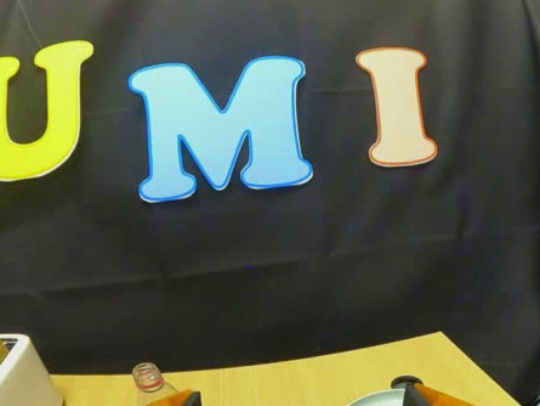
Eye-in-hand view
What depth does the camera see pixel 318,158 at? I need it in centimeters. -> Approximately 73.5 centimeters.
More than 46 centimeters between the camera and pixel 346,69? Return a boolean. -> True
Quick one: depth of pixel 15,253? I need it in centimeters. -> Approximately 65.6 centimeters.
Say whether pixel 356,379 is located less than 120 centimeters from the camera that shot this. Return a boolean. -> True
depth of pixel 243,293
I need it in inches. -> Approximately 28.6 inches.
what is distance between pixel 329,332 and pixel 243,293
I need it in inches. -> Approximately 8.0 inches.
